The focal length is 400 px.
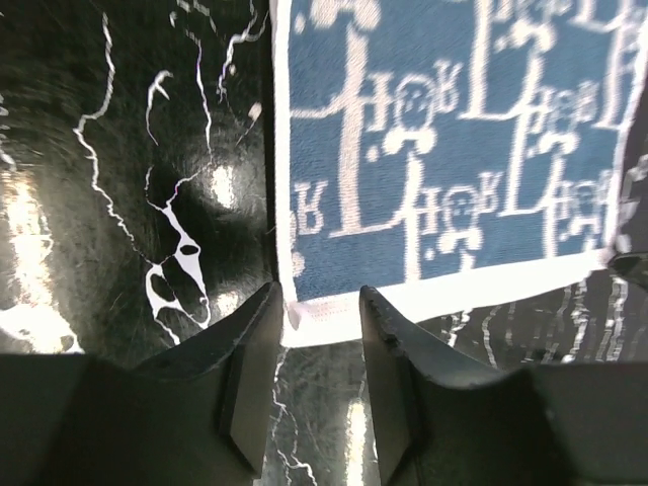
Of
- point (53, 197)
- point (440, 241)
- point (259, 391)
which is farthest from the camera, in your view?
point (440, 241)

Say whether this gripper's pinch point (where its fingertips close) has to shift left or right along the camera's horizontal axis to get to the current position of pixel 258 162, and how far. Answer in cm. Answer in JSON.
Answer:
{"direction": "left", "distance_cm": 2.8}

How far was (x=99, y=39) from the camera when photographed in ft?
0.457

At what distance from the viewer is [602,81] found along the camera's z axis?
0.810 ft

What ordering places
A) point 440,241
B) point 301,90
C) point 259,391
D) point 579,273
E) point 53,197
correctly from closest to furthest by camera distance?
point 259,391
point 53,197
point 301,90
point 440,241
point 579,273

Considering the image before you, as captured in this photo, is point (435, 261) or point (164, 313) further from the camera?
point (435, 261)

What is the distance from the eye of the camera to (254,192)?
17.6 cm

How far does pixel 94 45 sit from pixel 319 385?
7.23 inches

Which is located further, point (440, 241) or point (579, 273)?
point (579, 273)

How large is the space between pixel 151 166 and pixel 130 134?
0.014 metres

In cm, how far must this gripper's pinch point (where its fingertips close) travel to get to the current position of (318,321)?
4.8

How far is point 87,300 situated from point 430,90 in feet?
0.592

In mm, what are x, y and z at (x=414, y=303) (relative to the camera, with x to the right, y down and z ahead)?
(50, 32, 221)

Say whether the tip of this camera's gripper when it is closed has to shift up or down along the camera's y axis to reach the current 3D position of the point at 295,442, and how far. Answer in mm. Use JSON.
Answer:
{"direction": "down", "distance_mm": 89}

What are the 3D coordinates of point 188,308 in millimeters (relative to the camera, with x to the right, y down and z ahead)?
(-61, 27, 175)

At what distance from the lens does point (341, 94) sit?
0.175 m

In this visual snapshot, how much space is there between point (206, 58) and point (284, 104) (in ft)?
0.115

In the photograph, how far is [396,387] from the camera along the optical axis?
76 mm

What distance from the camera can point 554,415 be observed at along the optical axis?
3.2 centimetres

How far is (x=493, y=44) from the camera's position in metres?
0.205

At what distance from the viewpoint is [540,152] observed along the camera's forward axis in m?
0.237

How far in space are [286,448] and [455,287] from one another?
0.432ft

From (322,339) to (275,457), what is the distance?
74 mm

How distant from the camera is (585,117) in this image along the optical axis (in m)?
0.247

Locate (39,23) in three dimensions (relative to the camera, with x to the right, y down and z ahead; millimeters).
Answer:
(-96, -75, 132)

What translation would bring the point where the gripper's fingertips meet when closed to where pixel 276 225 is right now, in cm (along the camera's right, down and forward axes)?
(-2.0, -2.9, 2.7)
